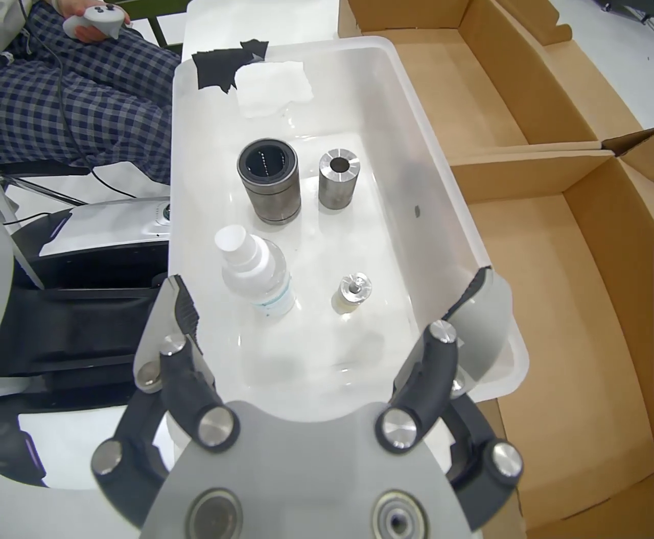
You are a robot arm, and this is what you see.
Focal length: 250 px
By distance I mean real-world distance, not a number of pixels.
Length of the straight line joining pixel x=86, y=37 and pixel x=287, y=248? 60.5 cm
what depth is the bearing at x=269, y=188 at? 20.1 cm
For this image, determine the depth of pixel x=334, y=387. 21.6 cm
